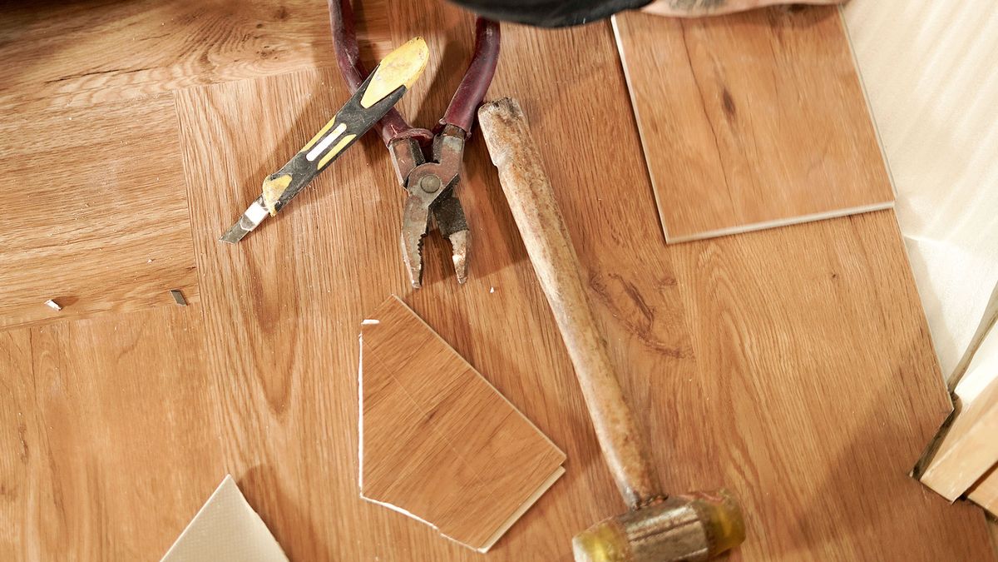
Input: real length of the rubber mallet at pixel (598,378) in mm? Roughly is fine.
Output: approximately 286 mm
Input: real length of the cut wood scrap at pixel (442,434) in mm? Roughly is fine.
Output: approximately 155 mm
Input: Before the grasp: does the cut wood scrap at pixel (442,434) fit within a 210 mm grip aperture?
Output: yes
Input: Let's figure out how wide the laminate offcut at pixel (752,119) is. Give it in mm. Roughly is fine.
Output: approximately 175 mm
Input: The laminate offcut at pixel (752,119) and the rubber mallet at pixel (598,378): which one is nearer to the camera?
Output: the rubber mallet
